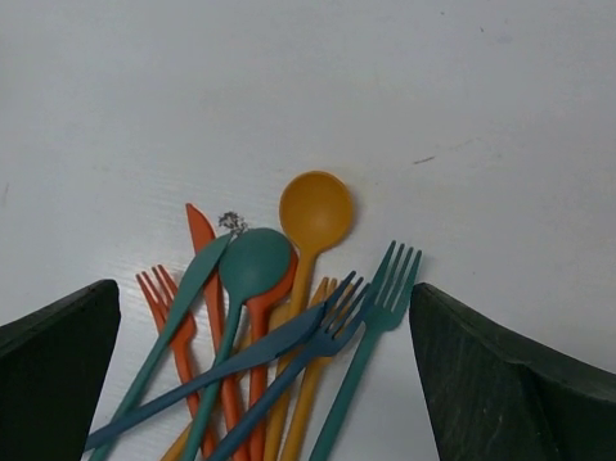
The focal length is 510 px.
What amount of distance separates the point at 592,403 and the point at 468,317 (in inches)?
1.94

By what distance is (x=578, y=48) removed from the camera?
0.289 m

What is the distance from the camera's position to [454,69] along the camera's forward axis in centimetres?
29.9

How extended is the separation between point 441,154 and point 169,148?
0.554 ft

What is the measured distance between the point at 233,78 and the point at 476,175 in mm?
162

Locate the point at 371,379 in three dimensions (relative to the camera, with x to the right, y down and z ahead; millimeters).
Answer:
(33, 79, 270)

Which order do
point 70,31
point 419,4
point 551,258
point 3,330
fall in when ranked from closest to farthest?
1. point 3,330
2. point 551,258
3. point 419,4
4. point 70,31

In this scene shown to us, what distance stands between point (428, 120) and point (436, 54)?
0.138 ft

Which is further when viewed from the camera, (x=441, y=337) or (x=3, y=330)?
(x=441, y=337)

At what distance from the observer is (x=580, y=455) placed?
0.215ft

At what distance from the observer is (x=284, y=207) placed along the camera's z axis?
29.0 centimetres

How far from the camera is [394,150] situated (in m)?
0.295

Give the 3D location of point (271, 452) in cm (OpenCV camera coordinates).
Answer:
(-1.9, 11.8, 26.7)

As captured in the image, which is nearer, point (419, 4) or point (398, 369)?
point (398, 369)

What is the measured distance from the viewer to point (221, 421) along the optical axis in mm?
277

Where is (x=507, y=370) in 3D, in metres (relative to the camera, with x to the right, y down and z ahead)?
(0.034, 0.024, 0.087)

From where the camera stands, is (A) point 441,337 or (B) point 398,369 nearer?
(A) point 441,337

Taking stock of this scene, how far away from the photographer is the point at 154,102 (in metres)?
0.332

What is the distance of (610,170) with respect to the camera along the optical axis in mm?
271

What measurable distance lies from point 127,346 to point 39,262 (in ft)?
0.285

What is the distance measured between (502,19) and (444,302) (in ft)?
0.785

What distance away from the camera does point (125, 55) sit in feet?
1.130

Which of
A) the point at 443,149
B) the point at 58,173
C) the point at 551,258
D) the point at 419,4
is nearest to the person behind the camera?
the point at 551,258
